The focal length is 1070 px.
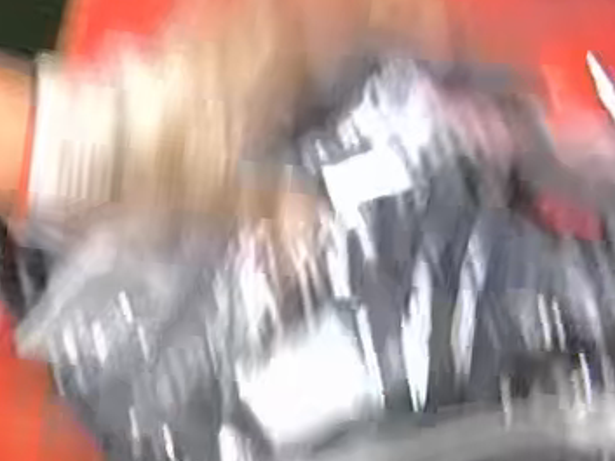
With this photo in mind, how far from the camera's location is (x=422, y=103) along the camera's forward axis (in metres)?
0.657

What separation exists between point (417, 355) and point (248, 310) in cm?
10.4

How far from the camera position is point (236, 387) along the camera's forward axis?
2.006 ft

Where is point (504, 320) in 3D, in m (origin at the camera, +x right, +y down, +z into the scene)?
(0.116, 0.054, 0.647)

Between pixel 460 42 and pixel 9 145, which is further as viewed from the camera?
pixel 460 42

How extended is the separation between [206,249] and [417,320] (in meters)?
0.134

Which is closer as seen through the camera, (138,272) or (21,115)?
(21,115)

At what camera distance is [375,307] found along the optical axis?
2.084 ft

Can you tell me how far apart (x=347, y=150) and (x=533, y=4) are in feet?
1.273

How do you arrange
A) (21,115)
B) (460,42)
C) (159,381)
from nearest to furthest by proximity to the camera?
(21,115) → (159,381) → (460,42)

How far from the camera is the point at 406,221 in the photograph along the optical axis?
25.80 inches

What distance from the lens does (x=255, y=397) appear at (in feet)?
2.005

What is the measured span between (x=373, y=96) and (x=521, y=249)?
128 mm

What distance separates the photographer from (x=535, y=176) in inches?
27.62

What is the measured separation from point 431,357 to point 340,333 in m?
0.059

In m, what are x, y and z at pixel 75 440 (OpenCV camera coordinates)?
(-0.160, 0.146, 0.719)

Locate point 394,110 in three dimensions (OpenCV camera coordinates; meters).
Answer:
(0.051, -0.071, 0.650)

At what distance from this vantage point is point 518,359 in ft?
2.095

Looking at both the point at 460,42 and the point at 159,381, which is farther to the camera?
the point at 460,42

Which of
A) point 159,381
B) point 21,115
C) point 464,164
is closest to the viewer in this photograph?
point 21,115

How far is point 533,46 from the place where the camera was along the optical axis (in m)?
0.947

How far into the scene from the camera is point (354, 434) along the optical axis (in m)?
0.584

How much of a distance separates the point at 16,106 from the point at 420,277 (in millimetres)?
290
